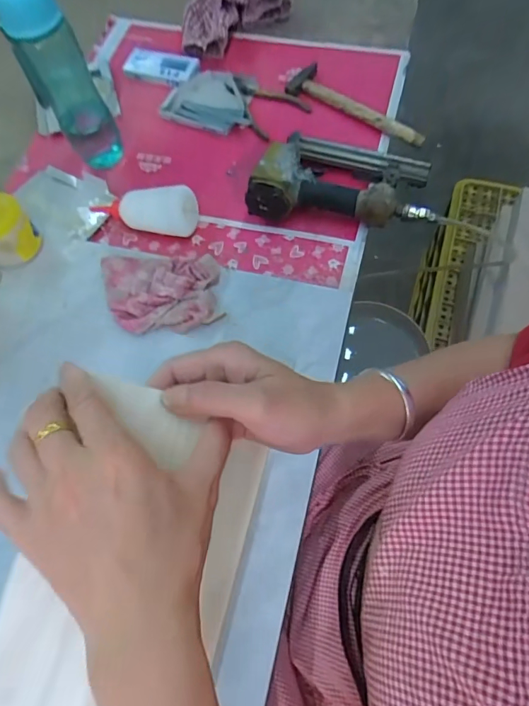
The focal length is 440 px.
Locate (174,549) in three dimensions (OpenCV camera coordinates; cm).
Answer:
(-4.5, 9.9, 21.8)

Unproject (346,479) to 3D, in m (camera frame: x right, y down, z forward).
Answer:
(0.102, 0.158, 0.535)

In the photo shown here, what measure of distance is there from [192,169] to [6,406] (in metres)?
0.44

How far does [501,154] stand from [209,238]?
1.54 metres

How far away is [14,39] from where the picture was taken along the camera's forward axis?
543 mm

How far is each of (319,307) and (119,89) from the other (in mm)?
565

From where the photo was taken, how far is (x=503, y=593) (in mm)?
203

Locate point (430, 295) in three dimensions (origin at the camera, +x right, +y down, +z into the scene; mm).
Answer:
(403, -138, 1051)

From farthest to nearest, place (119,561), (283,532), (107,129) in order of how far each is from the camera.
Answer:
(107,129) → (283,532) → (119,561)

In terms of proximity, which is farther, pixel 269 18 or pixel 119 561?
pixel 269 18

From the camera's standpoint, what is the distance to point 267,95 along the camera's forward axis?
74.6 centimetres

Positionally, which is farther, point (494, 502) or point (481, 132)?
point (481, 132)

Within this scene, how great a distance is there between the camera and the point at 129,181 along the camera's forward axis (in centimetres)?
69.7

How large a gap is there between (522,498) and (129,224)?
600 millimetres

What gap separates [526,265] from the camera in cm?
71.9

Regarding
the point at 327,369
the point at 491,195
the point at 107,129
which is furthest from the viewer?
the point at 491,195

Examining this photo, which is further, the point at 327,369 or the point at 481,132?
the point at 481,132

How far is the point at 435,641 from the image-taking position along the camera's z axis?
8.42 inches

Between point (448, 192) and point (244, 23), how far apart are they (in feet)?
3.34

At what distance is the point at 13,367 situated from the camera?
54.9cm

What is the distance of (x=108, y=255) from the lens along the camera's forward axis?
23.58 inches

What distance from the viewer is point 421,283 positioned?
3.908ft

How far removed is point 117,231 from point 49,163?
0.18m
